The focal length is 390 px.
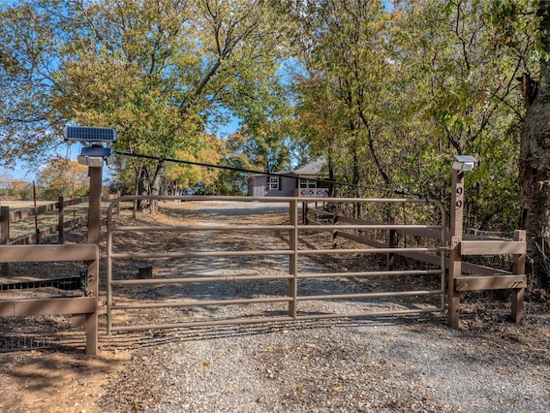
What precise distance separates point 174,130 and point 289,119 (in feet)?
13.5

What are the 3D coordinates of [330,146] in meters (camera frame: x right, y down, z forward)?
(1.83, -1.95, 12.70)

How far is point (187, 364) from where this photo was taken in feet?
12.1

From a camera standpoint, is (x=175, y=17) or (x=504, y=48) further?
(x=175, y=17)

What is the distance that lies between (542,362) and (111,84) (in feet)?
37.4

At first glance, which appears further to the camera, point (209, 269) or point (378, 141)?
point (378, 141)

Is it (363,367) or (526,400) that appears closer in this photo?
(526,400)

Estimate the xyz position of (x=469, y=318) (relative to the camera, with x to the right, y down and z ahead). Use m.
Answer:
(2.52, 1.45, 4.98)

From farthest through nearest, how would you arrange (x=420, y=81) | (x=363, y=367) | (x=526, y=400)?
1. (x=420, y=81)
2. (x=363, y=367)
3. (x=526, y=400)

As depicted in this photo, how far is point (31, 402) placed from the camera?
9.78ft

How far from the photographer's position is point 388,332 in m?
4.49

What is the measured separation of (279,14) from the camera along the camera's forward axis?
33.9 ft

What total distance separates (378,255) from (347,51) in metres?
4.75

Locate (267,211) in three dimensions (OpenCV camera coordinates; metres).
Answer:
(-0.47, 0.35, 25.95)

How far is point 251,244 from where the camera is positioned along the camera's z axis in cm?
1157

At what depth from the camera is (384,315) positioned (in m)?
5.04

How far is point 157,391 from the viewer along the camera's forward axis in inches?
126

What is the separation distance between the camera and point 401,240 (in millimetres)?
9064

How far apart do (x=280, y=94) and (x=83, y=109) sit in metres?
7.72

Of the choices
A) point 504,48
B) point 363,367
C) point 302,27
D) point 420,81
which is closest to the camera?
point 363,367

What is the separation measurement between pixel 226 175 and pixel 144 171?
106ft

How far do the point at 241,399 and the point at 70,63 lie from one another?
1131 centimetres

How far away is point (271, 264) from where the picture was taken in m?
8.69
